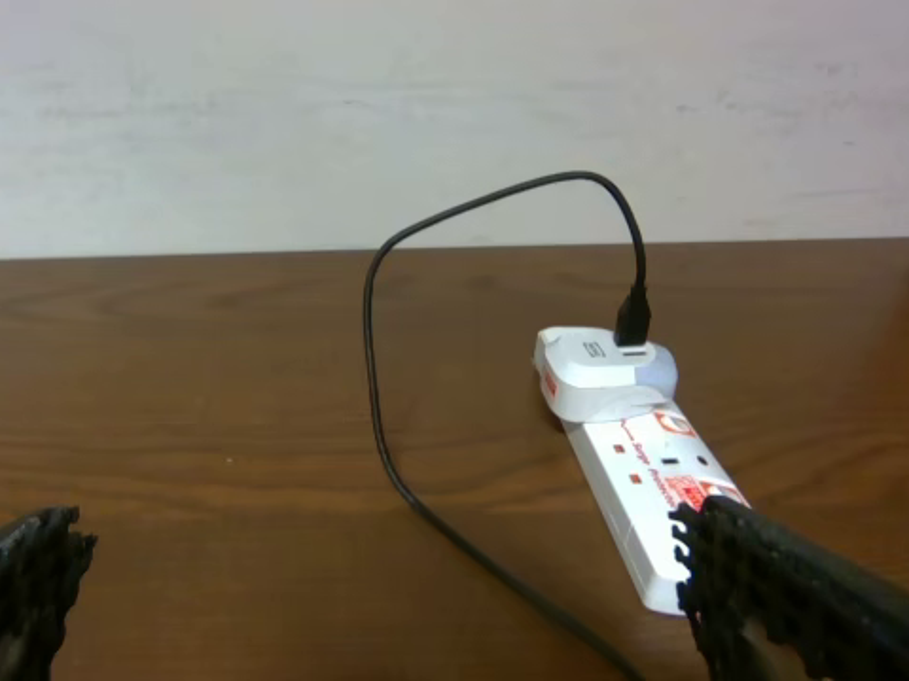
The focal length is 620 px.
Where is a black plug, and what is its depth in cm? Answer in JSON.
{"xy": [635, 309], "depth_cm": 34.2}
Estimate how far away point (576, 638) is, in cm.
25.3
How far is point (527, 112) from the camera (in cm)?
55.2
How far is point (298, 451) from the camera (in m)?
0.36
